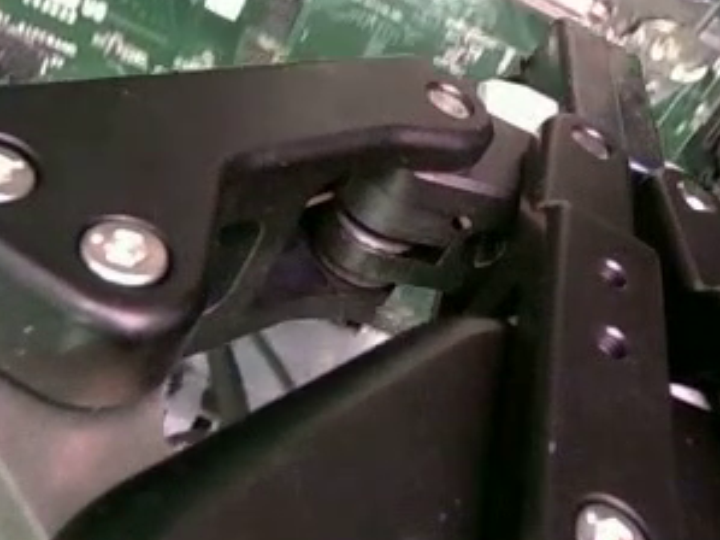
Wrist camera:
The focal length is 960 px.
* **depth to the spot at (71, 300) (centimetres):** 7.3
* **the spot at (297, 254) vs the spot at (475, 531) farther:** spot at (297, 254)
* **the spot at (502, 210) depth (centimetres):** 11.6
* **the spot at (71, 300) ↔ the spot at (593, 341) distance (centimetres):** 4.3
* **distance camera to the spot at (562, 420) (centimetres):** 7.4
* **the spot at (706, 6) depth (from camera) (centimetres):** 17.8
